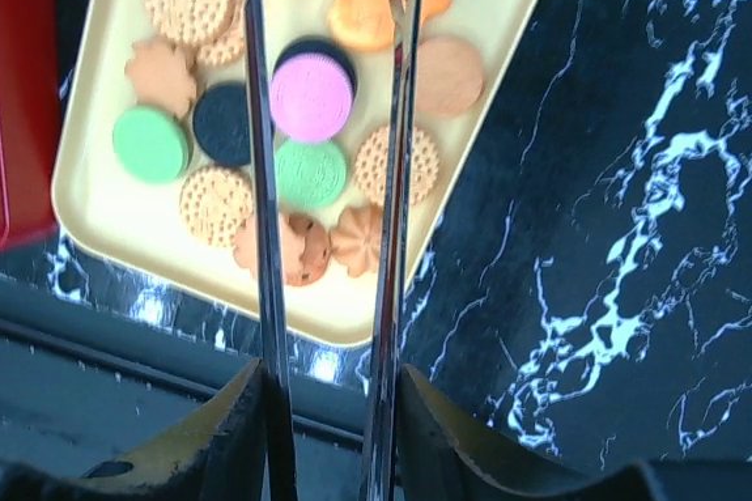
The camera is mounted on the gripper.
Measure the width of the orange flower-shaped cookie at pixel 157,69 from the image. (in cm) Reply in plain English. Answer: Edge to edge, the orange flower-shaped cookie at pixel 157,69 spans 4.2 cm.
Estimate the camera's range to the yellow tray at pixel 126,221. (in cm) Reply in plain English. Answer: The scene depth at the yellow tray at pixel 126,221 is 31.8 cm.
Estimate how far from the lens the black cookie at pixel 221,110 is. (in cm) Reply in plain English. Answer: The black cookie at pixel 221,110 has a depth from the camera of 28.3 cm.
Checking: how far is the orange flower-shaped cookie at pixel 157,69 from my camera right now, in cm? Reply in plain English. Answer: The distance from the camera to the orange flower-shaped cookie at pixel 157,69 is 27.4 cm.
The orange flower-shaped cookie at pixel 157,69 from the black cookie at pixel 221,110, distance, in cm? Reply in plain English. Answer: The black cookie at pixel 221,110 lies at a distance from the orange flower-shaped cookie at pixel 157,69 of about 3.9 cm.
